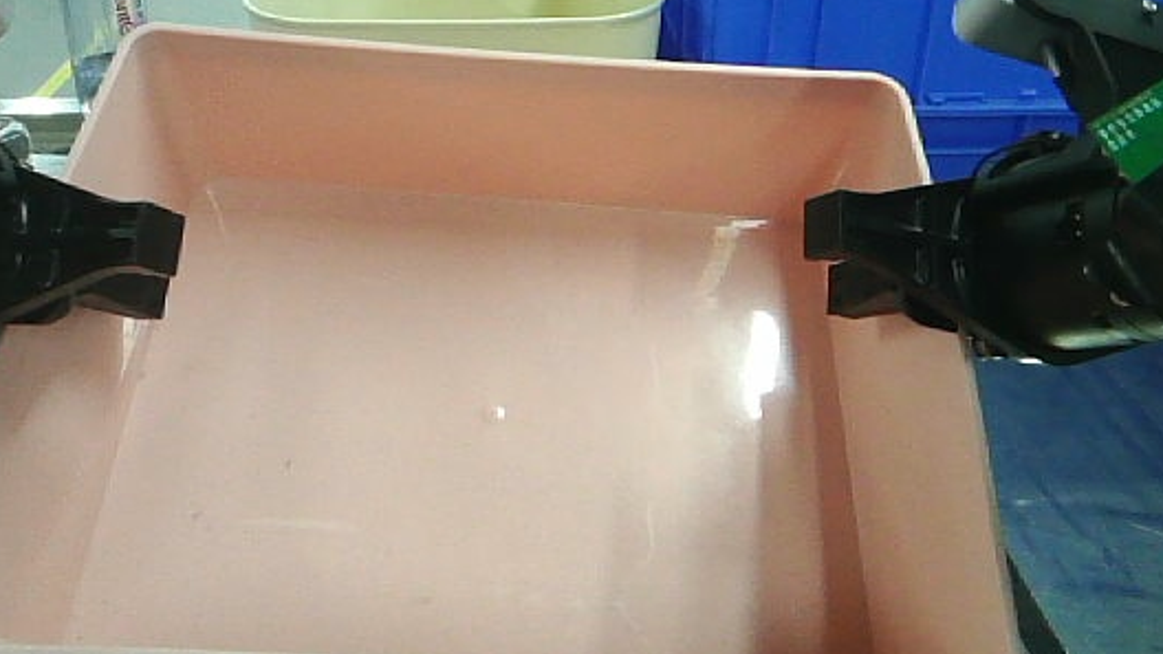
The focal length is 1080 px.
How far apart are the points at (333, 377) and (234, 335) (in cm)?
4.9
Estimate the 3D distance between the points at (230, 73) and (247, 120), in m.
0.030
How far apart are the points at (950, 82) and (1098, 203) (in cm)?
36.7
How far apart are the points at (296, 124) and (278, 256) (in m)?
0.061
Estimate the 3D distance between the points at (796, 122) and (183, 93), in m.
0.266
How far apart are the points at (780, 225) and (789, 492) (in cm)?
13.0
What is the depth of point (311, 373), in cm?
46.1
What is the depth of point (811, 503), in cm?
43.9
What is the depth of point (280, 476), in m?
0.437
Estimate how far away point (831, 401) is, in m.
0.468
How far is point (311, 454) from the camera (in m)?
0.442
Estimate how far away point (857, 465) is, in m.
0.443
